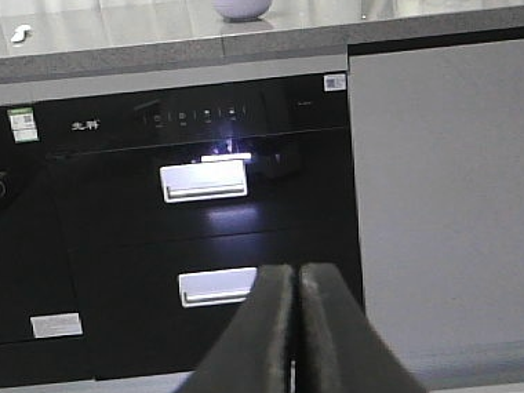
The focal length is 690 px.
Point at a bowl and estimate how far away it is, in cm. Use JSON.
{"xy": [239, 3], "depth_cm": 136.4}
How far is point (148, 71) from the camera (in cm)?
127.6
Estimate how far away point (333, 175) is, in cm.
136.0
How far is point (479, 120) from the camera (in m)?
1.320
